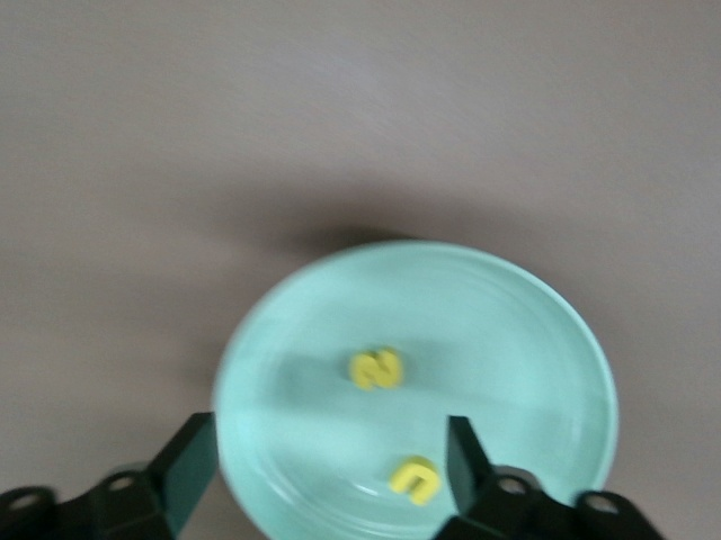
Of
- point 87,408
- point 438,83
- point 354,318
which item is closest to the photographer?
point 438,83

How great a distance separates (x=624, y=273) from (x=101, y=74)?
0.27m

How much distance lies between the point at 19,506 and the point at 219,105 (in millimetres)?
169

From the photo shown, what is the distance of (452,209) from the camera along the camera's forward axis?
0.691 feet

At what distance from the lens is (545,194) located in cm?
20.7

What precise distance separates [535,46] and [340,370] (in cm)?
17.9

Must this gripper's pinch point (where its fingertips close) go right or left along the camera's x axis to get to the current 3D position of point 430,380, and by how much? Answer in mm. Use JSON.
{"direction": "right", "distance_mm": 46}

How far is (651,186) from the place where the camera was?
0.668 ft

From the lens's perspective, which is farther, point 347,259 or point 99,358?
point 99,358

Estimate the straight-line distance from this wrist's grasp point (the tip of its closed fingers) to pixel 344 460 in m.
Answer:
0.09

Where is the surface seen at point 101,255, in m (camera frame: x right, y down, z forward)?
(-0.135, -0.008, 0.224)

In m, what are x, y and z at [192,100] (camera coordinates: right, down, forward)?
(-0.080, -0.080, 0.203)

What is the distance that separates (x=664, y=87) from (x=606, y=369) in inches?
5.13

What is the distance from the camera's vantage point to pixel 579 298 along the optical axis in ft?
0.72

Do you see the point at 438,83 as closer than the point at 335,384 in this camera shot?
Yes

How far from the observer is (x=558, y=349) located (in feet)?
0.69

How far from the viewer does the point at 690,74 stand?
0.19m

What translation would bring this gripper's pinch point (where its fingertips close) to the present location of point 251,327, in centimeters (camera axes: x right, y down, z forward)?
(-4.2, -3.3, 4.4)

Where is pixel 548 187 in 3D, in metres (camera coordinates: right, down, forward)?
(0.088, -0.040, 0.206)

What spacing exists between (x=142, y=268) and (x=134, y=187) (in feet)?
0.14

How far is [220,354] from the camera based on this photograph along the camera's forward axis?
235 mm

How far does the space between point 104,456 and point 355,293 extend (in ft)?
0.60

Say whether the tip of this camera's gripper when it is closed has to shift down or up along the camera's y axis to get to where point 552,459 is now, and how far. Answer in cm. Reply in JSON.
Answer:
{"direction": "down", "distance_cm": 3.9}

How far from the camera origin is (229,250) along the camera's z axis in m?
0.22

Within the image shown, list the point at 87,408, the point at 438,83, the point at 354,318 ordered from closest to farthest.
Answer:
the point at 438,83 < the point at 354,318 < the point at 87,408

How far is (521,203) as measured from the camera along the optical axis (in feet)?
0.68

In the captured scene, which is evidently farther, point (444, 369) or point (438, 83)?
point (444, 369)
